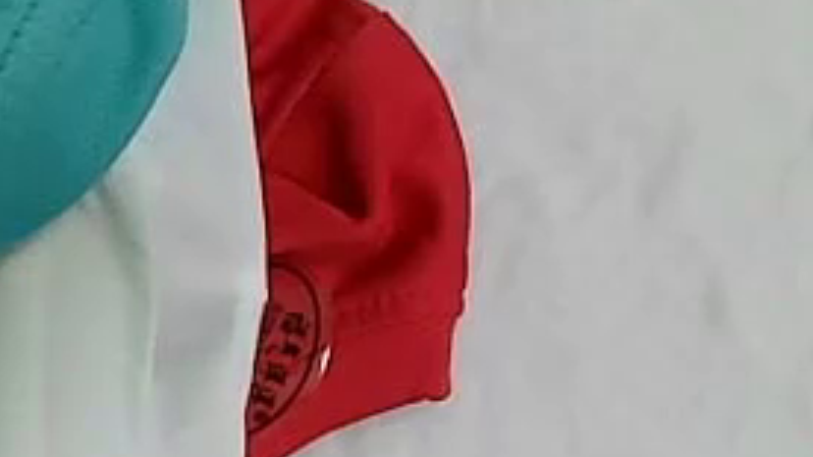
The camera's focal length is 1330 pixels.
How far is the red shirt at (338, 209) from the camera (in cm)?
23.2
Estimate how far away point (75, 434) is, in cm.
20.7
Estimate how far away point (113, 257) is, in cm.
20.8
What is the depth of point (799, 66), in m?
0.238
